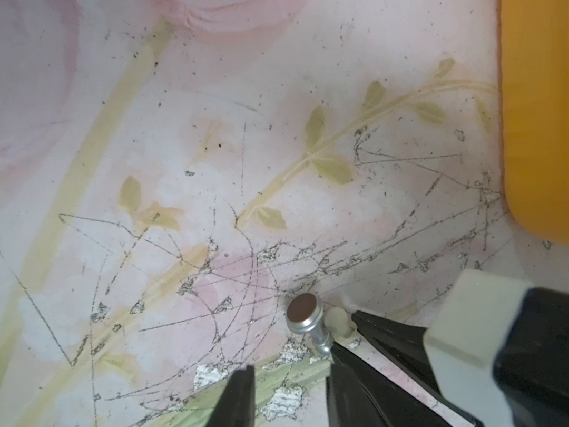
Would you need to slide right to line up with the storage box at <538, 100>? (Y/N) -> Y
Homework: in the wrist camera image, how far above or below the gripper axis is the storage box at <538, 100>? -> 35 millimetres up
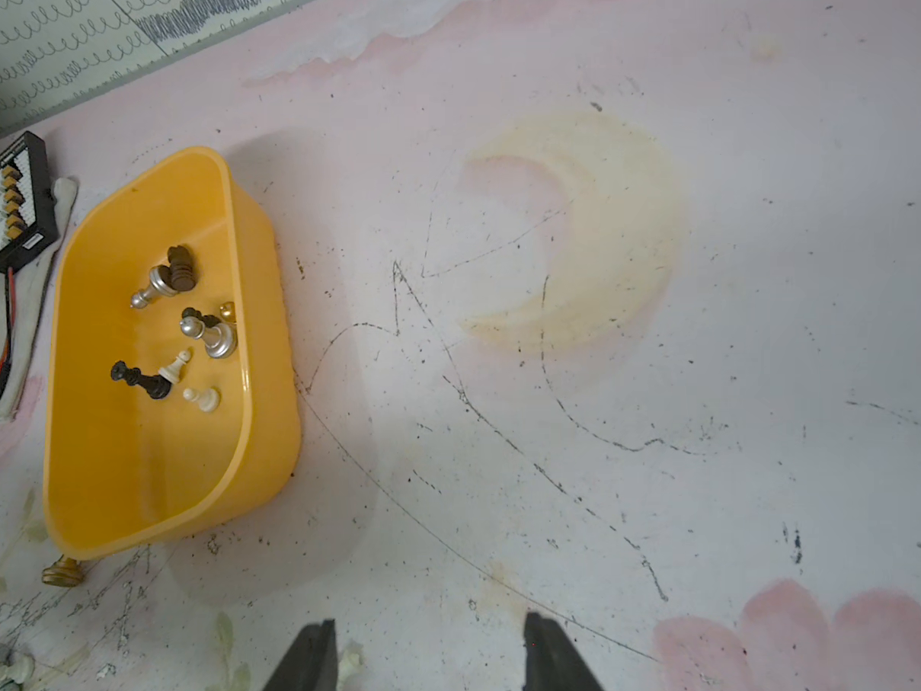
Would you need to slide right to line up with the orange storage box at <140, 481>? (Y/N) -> N
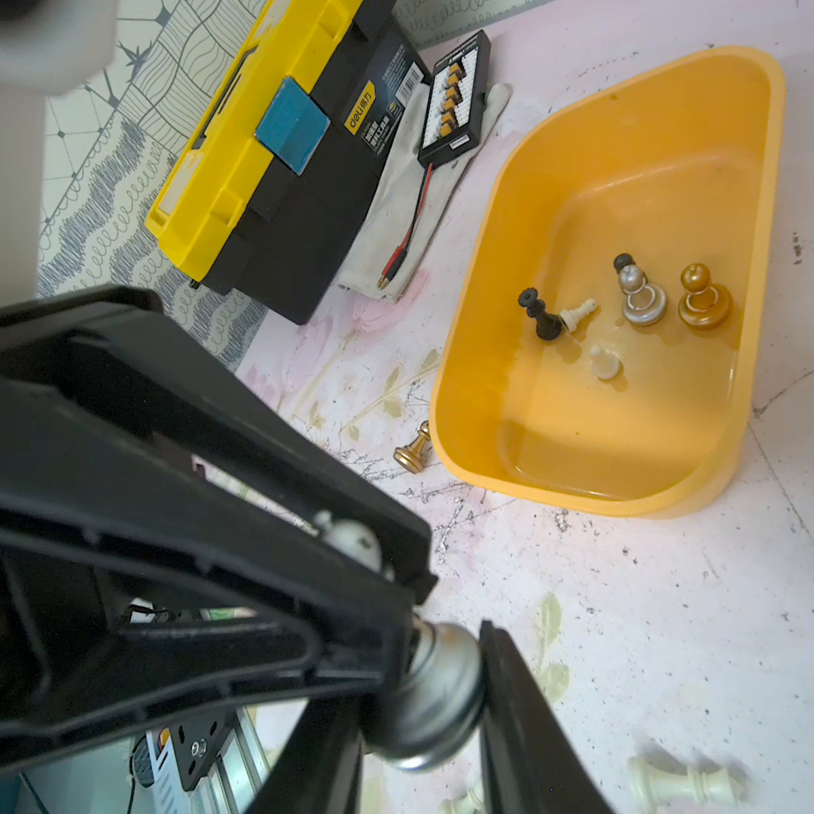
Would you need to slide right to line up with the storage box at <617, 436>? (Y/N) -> Y
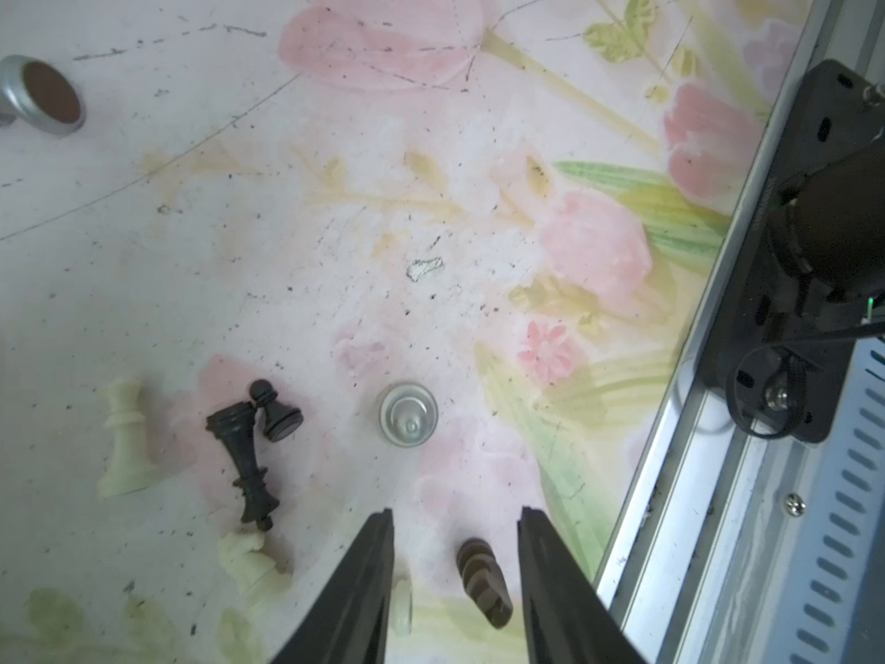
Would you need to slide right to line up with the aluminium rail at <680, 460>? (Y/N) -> Y
